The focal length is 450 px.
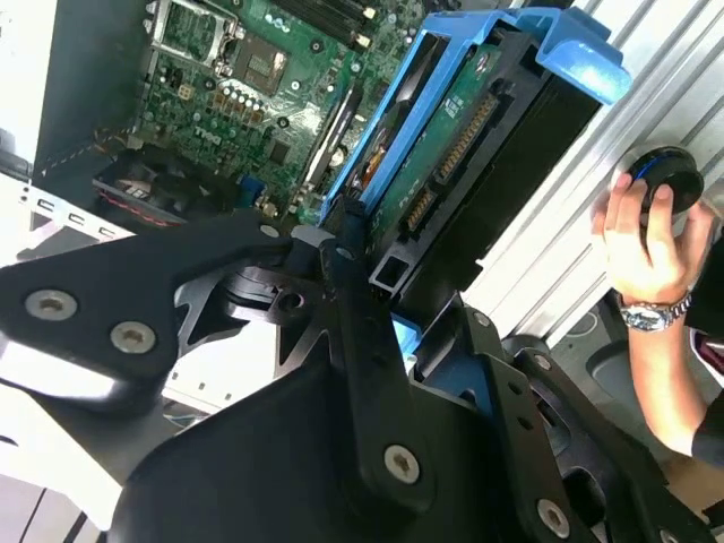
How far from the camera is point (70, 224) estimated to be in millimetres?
317

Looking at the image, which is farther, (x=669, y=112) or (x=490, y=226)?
(x=669, y=112)

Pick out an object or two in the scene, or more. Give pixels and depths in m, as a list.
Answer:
- disk (453, 125): 0.118 m

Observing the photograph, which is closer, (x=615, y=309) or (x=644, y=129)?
(x=644, y=129)

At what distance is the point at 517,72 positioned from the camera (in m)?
0.103

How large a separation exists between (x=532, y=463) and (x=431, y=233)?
62 mm

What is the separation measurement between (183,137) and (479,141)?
1.305 ft

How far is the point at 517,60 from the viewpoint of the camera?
102 mm

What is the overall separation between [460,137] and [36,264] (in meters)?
0.092

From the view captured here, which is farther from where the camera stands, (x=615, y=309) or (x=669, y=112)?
(x=615, y=309)

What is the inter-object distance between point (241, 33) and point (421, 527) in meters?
0.421

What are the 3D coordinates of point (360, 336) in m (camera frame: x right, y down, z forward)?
(0.000, 0.013, 0.085)

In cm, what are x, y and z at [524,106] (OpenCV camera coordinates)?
(3.9, -3.8, 10.5)

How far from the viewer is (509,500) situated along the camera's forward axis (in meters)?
0.069

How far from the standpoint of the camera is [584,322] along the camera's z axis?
150.7 cm

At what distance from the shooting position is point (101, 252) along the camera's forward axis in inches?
3.09

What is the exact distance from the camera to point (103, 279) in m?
0.074

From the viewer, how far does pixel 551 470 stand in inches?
3.03
